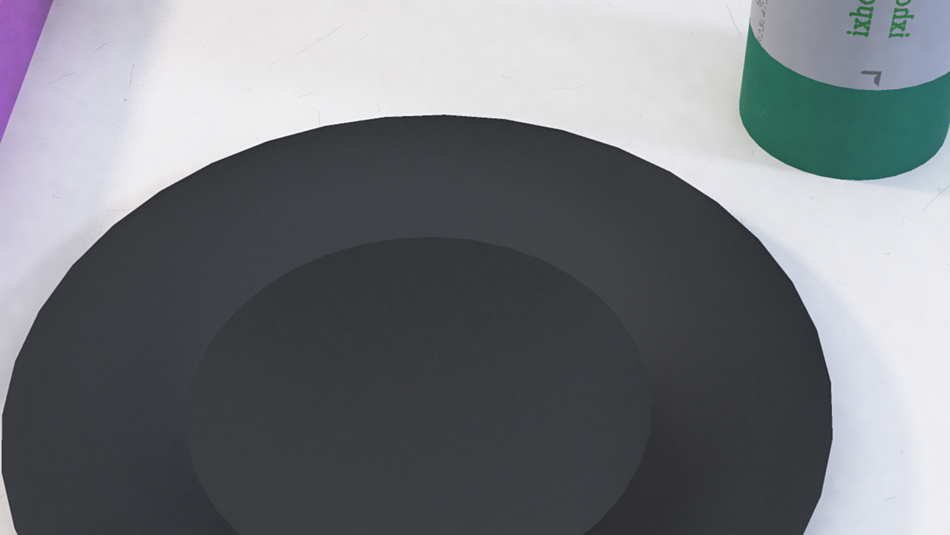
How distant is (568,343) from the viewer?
48.4 cm

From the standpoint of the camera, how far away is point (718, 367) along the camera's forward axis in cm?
46.7

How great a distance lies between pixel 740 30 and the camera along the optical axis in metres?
0.61

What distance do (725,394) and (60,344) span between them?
0.668ft

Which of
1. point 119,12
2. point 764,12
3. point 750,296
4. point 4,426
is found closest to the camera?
point 4,426

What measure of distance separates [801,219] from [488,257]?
0.11m

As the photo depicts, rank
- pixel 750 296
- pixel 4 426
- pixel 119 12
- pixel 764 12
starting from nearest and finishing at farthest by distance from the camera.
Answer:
pixel 4 426 → pixel 750 296 → pixel 764 12 → pixel 119 12

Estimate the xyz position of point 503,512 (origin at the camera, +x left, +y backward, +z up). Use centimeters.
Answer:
(-0.8, -43.8, -7.0)

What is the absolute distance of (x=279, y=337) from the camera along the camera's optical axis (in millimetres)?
488

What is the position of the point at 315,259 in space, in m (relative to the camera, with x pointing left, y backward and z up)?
(0.053, -0.514, 0.003)

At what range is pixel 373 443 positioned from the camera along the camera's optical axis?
457 millimetres

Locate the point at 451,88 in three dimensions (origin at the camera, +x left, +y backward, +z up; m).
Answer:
(0.009, -0.585, 0.068)

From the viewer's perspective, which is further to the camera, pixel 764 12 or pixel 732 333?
pixel 764 12

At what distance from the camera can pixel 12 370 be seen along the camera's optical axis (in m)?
0.47

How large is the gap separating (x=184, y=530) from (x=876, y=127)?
267 millimetres

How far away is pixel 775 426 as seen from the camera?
447mm

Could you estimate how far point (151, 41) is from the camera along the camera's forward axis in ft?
2.00

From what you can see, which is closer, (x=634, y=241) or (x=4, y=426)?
(x=4, y=426)

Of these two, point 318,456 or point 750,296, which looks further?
point 750,296

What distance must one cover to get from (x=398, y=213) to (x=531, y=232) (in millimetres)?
46

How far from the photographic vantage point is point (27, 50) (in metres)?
0.60

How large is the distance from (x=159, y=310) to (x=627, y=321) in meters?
0.15
